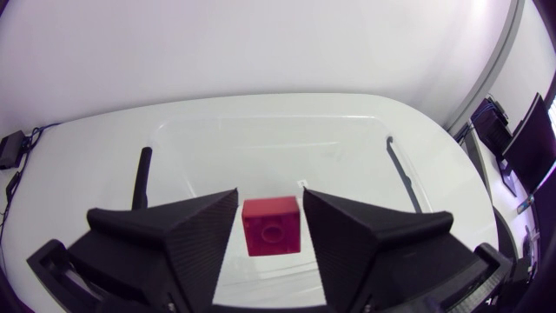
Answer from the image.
I want to know how far the container at (401, 169) is from the camera. Answer in centimetres.
20
Can you tell how far the surface at (245, 181) is from the camera? Answer in centimetres.
31
how far away is the surface at (281, 241) from the camera in this shot
Answer in centimetres.
10
Depth to the surface at (202, 122), please. Answer in centimetres.
19
In this picture, how far from the camera is the surface at (156, 262)? Answer in centimetres.
3
Who's closer to the camera, the surface at (367, 182) or the surface at (400, 139)?
surface at (367, 182)
How far does the camera sit from the surface at (250, 42)? Answer in centimetres.
40
